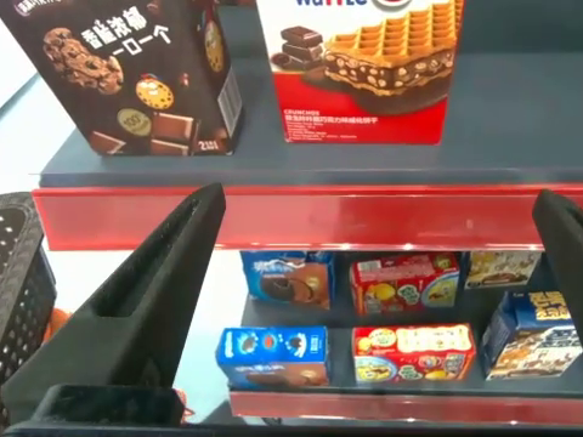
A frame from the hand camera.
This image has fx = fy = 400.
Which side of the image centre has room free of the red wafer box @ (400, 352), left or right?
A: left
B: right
A
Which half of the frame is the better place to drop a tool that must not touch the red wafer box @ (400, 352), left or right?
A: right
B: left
B
